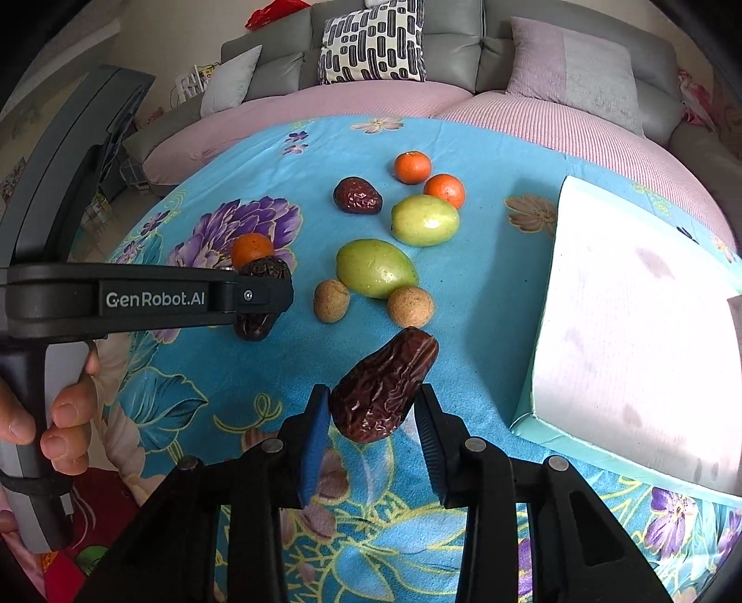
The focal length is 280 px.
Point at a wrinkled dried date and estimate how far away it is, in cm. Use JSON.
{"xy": [383, 388], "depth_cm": 10.5}
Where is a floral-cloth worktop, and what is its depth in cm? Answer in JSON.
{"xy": [482, 297], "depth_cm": 16.9}
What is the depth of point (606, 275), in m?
0.160
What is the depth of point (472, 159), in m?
0.279
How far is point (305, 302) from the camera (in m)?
0.187
